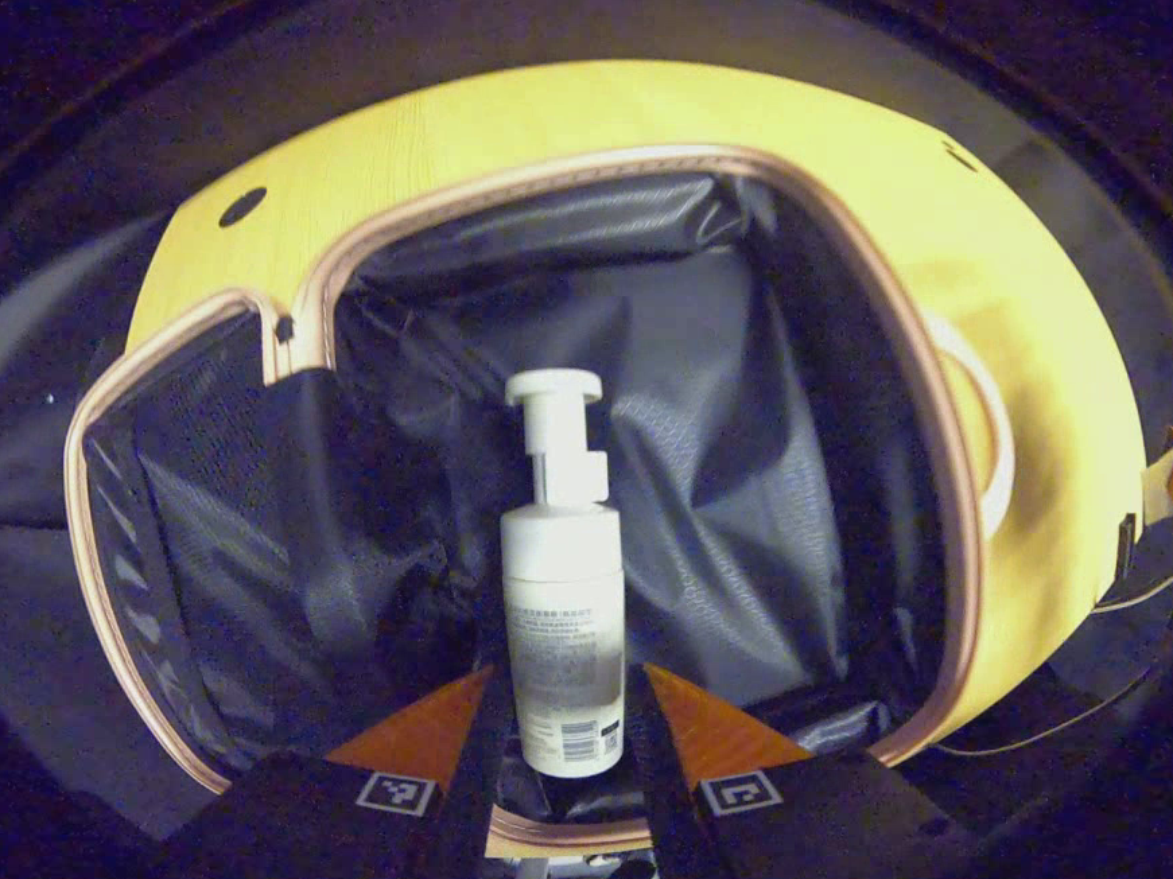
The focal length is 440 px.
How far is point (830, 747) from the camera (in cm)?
14.7
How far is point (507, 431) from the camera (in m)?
0.179
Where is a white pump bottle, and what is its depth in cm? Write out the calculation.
Position in the image: (563, 587)
Opposite edges: (504, 578), (624, 570)
Apparent span = sqrt((624 - 504)**2 + (578 - 570)**2) = 120 px
Actual span ~ 3.5 cm
Distance from the camera = focal length * actual span / apparent span = 440 * 3.5 / 120 = 12.8 cm
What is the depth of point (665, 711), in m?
0.110
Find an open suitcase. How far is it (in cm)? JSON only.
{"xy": [919, 399], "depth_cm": 12.8}
